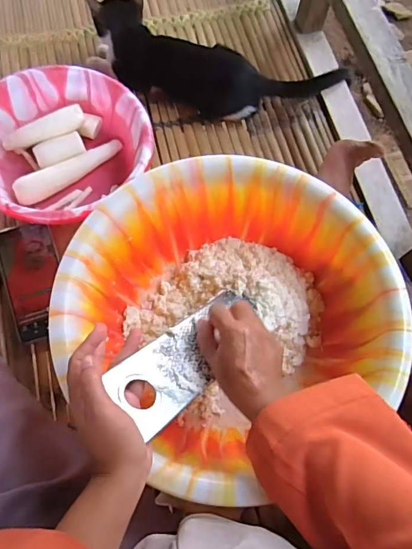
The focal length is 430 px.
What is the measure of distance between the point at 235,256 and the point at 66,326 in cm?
25.6

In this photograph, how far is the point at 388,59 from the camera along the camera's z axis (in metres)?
0.584

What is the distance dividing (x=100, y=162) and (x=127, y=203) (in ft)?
0.631

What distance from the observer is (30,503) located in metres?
0.391

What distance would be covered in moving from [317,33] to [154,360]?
0.672m

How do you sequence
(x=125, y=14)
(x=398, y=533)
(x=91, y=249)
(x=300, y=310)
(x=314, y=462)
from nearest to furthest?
(x=398, y=533)
(x=314, y=462)
(x=91, y=249)
(x=300, y=310)
(x=125, y=14)

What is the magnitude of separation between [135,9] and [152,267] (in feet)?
1.367

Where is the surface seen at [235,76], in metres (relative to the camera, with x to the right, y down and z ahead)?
(0.048, -0.318, 0.698)

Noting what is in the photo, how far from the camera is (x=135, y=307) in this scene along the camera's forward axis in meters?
0.585

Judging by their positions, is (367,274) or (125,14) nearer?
(367,274)

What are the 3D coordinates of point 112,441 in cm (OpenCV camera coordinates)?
(-7.7, 13.6, 35.1)

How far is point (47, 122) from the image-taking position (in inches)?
25.51

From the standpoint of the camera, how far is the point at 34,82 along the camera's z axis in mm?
650

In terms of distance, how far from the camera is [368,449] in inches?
14.00

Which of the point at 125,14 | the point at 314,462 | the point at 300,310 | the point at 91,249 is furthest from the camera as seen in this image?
the point at 125,14

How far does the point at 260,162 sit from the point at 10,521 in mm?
461

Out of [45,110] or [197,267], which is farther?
[45,110]

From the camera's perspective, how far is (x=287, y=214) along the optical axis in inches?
22.63

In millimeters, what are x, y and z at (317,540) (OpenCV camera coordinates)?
(91, 217, 351)

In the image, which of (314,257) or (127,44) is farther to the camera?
(127,44)

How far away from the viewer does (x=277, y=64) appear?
0.771 m

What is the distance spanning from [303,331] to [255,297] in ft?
0.263

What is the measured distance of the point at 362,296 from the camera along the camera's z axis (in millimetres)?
527
